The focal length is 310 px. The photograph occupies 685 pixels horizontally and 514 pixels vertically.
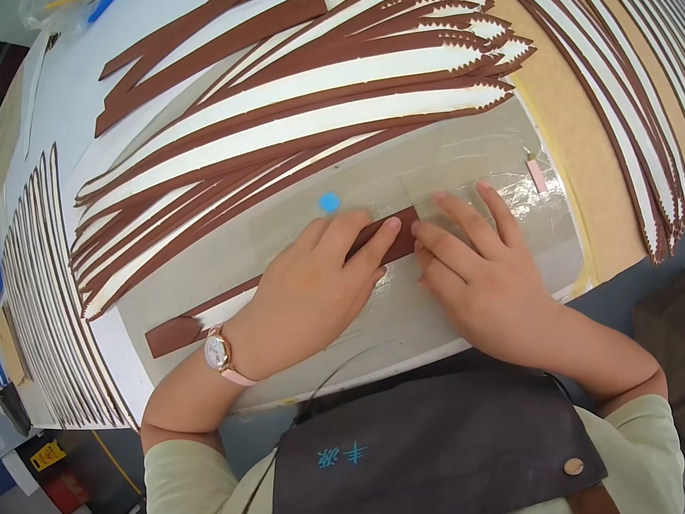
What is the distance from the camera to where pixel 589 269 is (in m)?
0.223

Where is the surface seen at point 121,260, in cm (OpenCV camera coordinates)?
(-26.6, 0.0, 29.6)

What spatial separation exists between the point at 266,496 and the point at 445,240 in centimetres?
23.1

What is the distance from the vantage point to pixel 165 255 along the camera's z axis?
305 mm

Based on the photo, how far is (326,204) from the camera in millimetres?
262

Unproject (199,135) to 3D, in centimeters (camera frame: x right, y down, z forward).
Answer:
(-12.6, -11.0, 23.5)

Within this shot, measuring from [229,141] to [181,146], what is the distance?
5.4cm

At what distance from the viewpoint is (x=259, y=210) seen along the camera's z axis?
27.8cm

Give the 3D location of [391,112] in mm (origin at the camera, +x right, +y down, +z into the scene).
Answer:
(40, -118, 228)

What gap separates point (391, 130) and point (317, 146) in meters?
0.066

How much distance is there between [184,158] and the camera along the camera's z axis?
23.9 cm

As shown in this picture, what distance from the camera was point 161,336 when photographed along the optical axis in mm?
324

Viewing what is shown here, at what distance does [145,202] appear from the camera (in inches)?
10.26

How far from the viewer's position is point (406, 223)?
9.91 inches

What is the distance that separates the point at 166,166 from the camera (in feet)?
0.796

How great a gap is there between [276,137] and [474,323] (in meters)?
0.207
